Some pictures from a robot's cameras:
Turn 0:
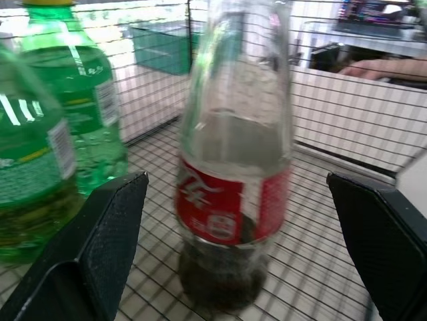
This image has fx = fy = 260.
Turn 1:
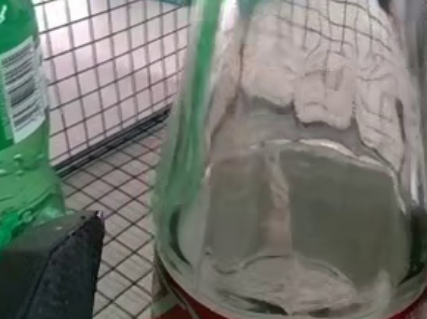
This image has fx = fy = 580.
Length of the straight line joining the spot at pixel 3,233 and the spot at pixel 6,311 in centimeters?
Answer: 15.3 cm
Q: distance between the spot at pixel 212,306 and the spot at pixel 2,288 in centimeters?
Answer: 3.5 cm
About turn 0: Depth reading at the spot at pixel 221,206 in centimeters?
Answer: 10.7 cm
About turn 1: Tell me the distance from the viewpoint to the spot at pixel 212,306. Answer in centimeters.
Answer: 9.2 cm
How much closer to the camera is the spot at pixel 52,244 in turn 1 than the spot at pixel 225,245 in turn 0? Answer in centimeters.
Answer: 3.7 cm
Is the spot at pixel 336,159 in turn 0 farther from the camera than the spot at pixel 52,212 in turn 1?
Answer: yes
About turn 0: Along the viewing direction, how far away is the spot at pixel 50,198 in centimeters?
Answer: 14.5 cm
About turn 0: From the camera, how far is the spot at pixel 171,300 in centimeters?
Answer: 16.9 cm
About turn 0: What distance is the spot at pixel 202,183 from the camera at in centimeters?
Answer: 10.5 cm
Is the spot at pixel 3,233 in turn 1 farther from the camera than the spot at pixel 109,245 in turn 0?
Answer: yes
